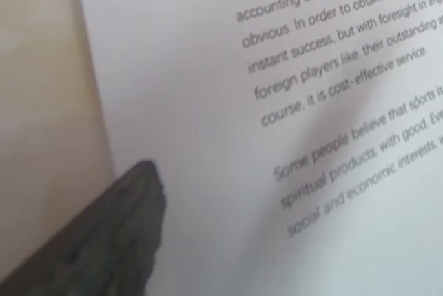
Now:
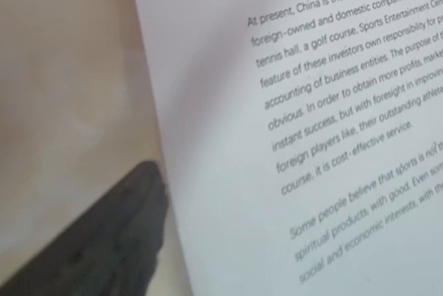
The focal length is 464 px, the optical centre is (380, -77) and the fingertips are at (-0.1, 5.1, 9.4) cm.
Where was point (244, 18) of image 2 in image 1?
out of view
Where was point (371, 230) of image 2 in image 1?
[380, 174]
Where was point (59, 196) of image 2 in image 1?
out of view
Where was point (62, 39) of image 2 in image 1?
out of view
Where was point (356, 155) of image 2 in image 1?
[359, 84]
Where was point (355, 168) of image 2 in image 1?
[358, 99]
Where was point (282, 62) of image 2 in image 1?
out of view
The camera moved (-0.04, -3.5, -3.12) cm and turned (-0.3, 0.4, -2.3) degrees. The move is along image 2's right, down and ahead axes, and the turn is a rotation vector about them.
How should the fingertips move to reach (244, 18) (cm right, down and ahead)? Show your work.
Same point in image 1: out of view, so can't triangulate
Estimated depth ≈ 15.4 cm
Right of the camera ≈ -4.5 cm
Down from the camera ≈ 3.0 cm
From the fingertips = (right, down, depth) - fingertips = (-4.5, 3.0, 15.4) - (-0.1, 5.1, 9.4) = (-4.4, -2.1, 6.0) cm
Between the fingers? no
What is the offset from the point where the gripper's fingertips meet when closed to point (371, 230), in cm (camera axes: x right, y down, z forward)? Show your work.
Same point in image 1: (380, 174)
Lens distortion: small, but non-square pixels can throw off triangulation
Estimated depth ≈ 16.2 cm
Right of the camera ≈ -0.3 cm
Down from the camera ≈ 10.0 cm
From the fingertips = (right, down, depth) - fingertips = (-0.3, 10.0, 16.2) - (-0.1, 5.1, 9.4) = (-0.2, 4.9, 6.8) cm
Between the fingers? no
